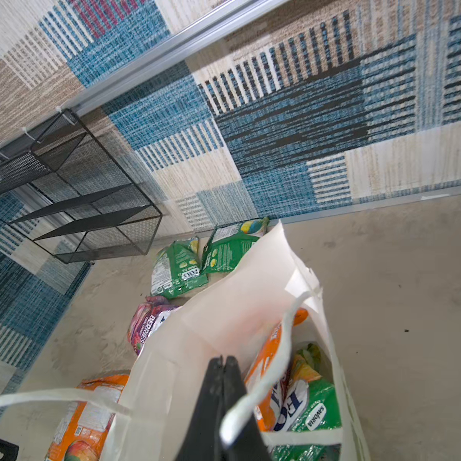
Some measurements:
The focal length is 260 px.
Because of the orange snack at (x=81, y=434), which side of the frame is the safe lane, right or left? Format: JSON Answer: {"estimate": "right"}
A crop window is centered on the green packet at (x=176, y=274). To re-center it on the orange snack at (x=81, y=434), which way should it slide, left or right? Format: JSON Answer: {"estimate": "left"}
In top-left-origin pixel coordinates, is the y of the green packet at (x=176, y=274) minus the y of the orange snack at (x=81, y=434) negative or positive? Format: JSON Answer: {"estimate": "negative"}
